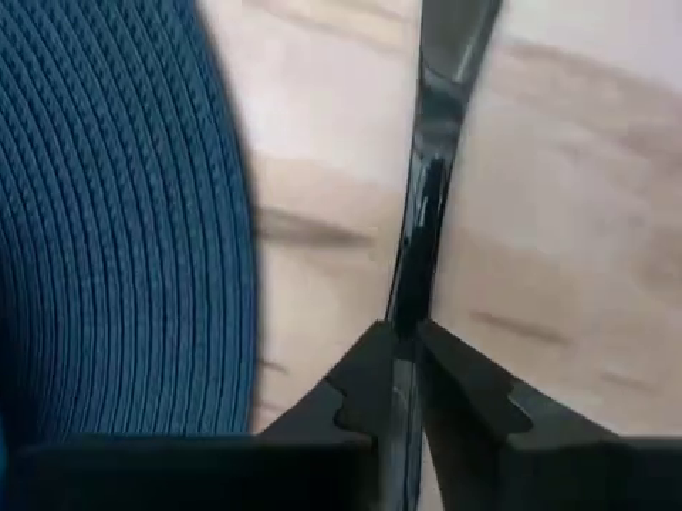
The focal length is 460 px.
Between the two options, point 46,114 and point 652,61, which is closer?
point 652,61

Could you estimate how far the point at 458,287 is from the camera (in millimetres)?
116

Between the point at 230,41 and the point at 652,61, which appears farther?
the point at 230,41

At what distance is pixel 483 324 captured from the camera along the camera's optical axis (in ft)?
0.378

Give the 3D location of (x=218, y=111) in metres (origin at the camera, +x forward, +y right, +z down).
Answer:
(0.124, -0.032, -0.038)

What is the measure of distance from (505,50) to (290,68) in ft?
0.172

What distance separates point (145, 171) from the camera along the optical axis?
133 millimetres

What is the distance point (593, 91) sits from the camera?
0.329ft

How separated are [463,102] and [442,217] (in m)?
0.028

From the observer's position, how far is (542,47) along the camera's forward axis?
0.102 m

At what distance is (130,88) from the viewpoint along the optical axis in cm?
12.9

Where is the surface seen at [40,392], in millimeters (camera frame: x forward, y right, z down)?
(157, -101, 46)

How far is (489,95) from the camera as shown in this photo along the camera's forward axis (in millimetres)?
106

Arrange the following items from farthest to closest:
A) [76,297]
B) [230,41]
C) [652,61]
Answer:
[76,297], [230,41], [652,61]

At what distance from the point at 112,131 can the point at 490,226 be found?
108mm

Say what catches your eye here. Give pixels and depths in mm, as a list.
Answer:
- knife (408,307): 119 mm
- mat (85,213): 141 mm

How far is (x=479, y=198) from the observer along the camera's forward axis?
11.1 centimetres

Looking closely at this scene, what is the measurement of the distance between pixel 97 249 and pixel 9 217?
0.108ft
